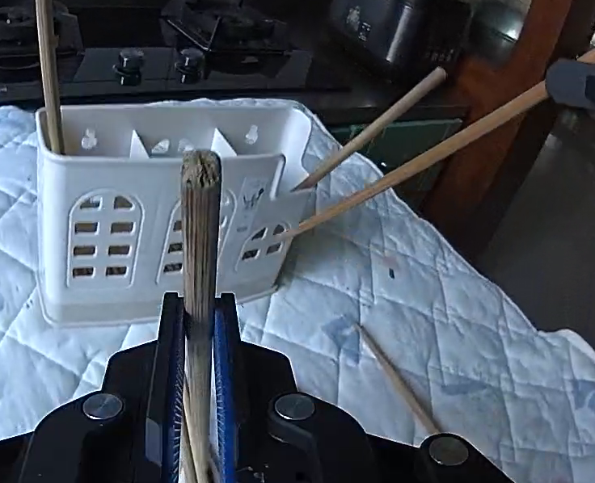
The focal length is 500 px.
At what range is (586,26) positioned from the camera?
1.010 meters

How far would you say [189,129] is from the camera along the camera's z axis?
0.336 m

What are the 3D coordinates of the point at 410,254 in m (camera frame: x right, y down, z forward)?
(0.122, 0.016, 0.529)

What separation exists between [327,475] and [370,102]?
0.918 metres

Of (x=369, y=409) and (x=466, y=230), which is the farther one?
(x=466, y=230)

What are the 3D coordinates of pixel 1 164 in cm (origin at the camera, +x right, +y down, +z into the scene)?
(-29.0, -7.2, 42.6)

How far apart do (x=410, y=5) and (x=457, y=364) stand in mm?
787

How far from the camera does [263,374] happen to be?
95 mm

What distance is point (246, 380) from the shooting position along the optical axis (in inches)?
3.62

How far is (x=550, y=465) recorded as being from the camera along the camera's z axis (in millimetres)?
358

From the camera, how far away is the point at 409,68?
3.363 feet

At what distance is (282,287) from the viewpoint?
0.433 metres

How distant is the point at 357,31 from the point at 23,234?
888mm

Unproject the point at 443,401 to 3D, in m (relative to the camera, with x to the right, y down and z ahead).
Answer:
(0.124, 0.133, 0.388)

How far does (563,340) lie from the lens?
1.529 feet

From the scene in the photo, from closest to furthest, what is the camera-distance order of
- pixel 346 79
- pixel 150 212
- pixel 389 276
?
pixel 150 212 → pixel 389 276 → pixel 346 79

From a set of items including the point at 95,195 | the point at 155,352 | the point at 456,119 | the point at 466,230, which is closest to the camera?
the point at 155,352

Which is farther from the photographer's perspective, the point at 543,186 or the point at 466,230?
the point at 543,186

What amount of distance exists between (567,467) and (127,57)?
2.524 ft

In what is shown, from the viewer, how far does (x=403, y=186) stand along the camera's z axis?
1.160 m

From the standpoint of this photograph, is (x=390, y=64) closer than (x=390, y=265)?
No

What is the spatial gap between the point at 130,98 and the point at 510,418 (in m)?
0.625

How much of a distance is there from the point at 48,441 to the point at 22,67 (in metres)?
0.732
